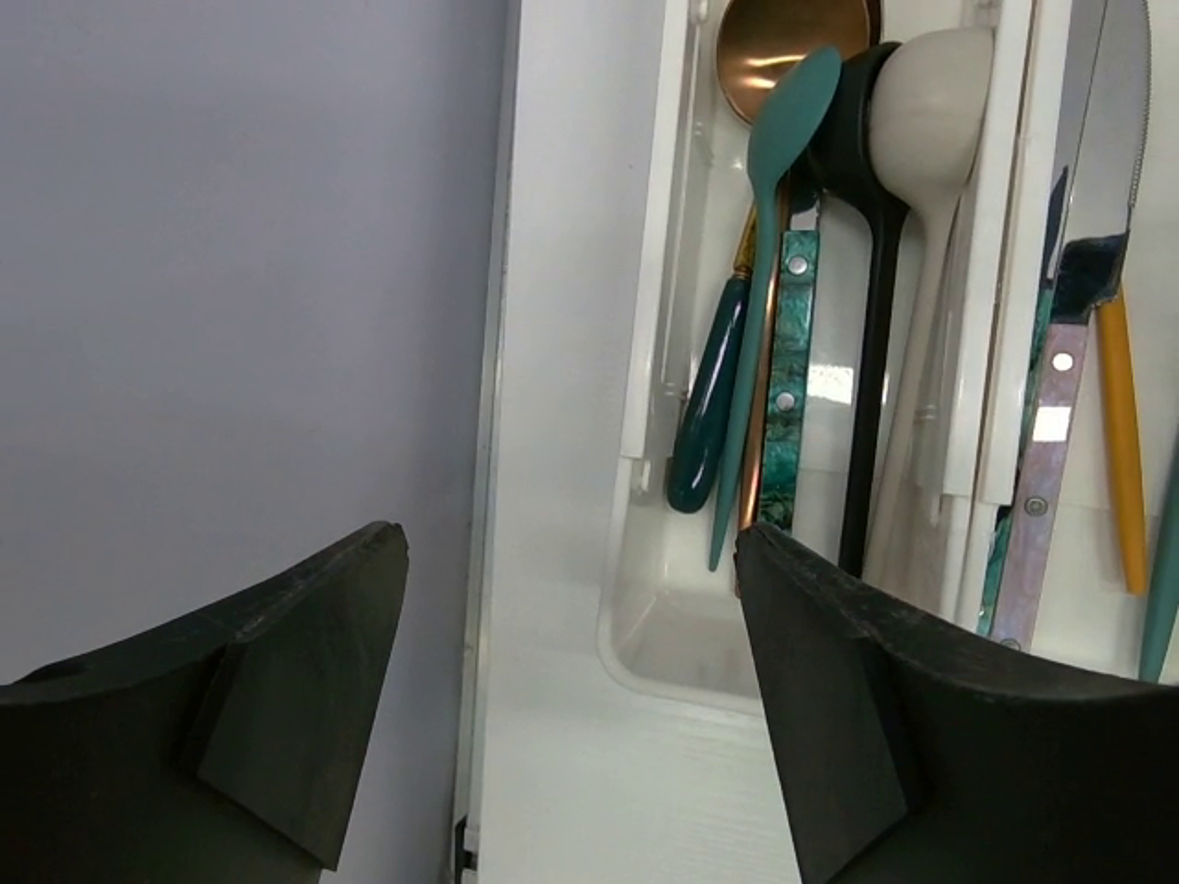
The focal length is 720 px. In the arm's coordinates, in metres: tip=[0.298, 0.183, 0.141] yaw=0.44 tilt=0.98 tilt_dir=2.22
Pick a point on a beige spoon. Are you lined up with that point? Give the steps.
Beige spoon: pixel (931, 111)
Where the gripper would land, going straight down: (677, 513)
Gap right in the picture ≈ 0.082 m
Gap up in the picture ≈ 0.111 m
Picture right, in the arm's axes = (cos(yaw), sin(yaw)) = (cos(0.44), sin(0.44)) = (0.905, 0.426)
Picture up, in the arm's axes = (-sin(yaw), cos(yaw)) = (-0.426, 0.905)
Move = gap right × picture right + gap up × picture up = 0.082 × (0.905, 0.426) + 0.111 × (-0.426, 0.905) = (0.027, 0.135) m
New position = tip + move = (0.298, 0.183) + (0.027, 0.135) = (0.325, 0.318) m
Length of the move = √(0.027² + 0.135²) = 0.138 m
Lined up (within 0.02 m)? 0.138 ≥ 0.02, so no
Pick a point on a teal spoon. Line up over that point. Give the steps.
Teal spoon: pixel (783, 166)
Where the gripper would land, going straight down: (677, 513)
Gap right in the picture ≈ 0.042 m
Gap up in the picture ≈ 0.107 m
Picture right, in the arm's axes = (cos(yaw), sin(yaw)) = (cos(0.44), sin(0.44)) = (0.905, 0.426)
Picture up, in the arm's axes = (-sin(yaw), cos(yaw)) = (-0.426, 0.905)
Move = gap right × picture right + gap up × picture up = 0.042 × (0.905, 0.426) + 0.107 × (-0.426, 0.905) = (-0.008, 0.115) m
New position = tip + move = (0.298, 0.183) + (-0.008, 0.115) = (0.290, 0.298) m
Length of the move = √((-0.008)² + 0.115²) = 0.115 m
Already lined up (within 0.02 m)? 0.115 ≥ 0.02, so no
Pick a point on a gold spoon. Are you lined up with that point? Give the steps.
Gold spoon: pixel (793, 41)
Where the gripper would land, going straight down: (677, 513)
Gap right in the picture ≈ 0.045 m
Gap up in the picture ≈ 0.152 m
Picture right, in the arm's axes = (cos(yaw), sin(yaw)) = (cos(0.44), sin(0.44)) = (0.905, 0.426)
Picture up, in the arm's axes = (-sin(yaw), cos(yaw)) = (-0.426, 0.905)
Move = gap right × picture right + gap up × picture up = 0.045 × (0.905, 0.426) + 0.152 × (-0.426, 0.905) = (-0.024, 0.157) m
New position = tip + move = (0.298, 0.183) + (-0.024, 0.157) = (0.274, 0.340) m
Length of the move = √((-0.024)² + 0.157²) = 0.159 m
Lined up (within 0.02 m)? 0.159 ≥ 0.02, so no
